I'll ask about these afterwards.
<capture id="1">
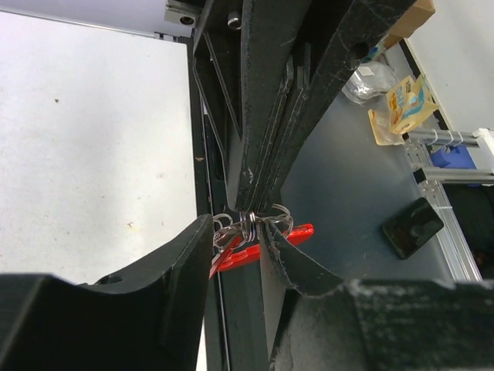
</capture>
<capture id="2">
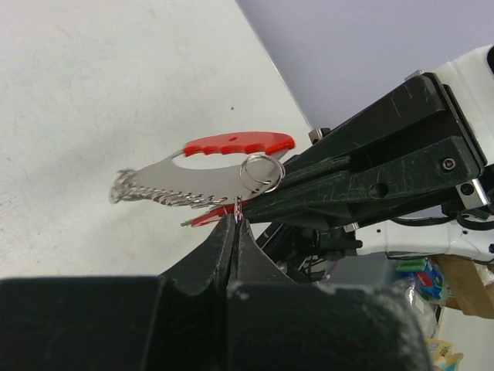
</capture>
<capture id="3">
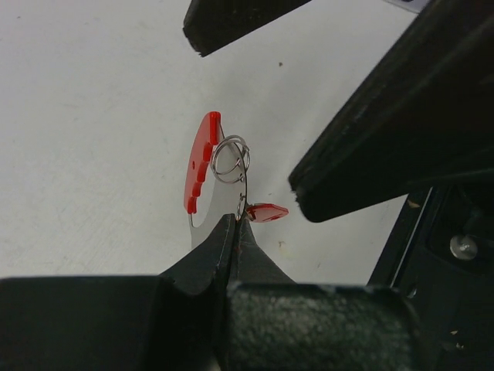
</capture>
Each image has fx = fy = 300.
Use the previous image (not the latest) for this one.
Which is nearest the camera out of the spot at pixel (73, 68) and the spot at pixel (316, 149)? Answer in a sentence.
The nearer to the camera, of the spot at pixel (73, 68) and the spot at pixel (316, 149), is the spot at pixel (316, 149).

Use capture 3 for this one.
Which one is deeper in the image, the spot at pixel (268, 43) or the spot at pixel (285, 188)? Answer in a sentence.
Comparing how far the spot at pixel (285, 188) and the spot at pixel (268, 43) are from the camera, the farther is the spot at pixel (268, 43).

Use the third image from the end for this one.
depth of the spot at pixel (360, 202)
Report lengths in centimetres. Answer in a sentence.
The range from the camera to the spot at pixel (360, 202) is 64.9 cm.

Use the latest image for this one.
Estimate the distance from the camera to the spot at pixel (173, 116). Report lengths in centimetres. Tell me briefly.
The spot at pixel (173, 116) sits 41.6 cm from the camera.

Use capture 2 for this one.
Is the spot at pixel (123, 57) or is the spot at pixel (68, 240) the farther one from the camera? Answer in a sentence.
Of the spot at pixel (123, 57) and the spot at pixel (68, 240), the more remote from the camera is the spot at pixel (123, 57).

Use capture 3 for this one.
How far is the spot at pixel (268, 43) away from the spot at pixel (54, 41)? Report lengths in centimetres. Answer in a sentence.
The spot at pixel (268, 43) and the spot at pixel (54, 41) sit about 32.9 cm from each other.

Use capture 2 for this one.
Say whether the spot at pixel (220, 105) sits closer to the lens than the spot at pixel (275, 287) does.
No

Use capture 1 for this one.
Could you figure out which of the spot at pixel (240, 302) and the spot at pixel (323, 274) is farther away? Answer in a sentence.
Between the spot at pixel (240, 302) and the spot at pixel (323, 274), the object deeper in the scene is the spot at pixel (240, 302).

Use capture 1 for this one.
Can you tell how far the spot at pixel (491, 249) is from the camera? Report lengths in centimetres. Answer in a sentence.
The camera sees the spot at pixel (491, 249) at a depth of 74.8 cm.

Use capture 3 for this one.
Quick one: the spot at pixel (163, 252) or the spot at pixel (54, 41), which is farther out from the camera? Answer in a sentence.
Of the spot at pixel (54, 41) and the spot at pixel (163, 252), the one farther from the camera is the spot at pixel (54, 41).

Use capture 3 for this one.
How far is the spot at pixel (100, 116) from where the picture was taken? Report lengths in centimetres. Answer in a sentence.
The estimated depth of the spot at pixel (100, 116) from the camera is 41.9 cm.

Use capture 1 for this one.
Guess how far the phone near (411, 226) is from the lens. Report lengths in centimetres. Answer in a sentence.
The picture puts the phone near (411, 226) at a depth of 64.8 cm.

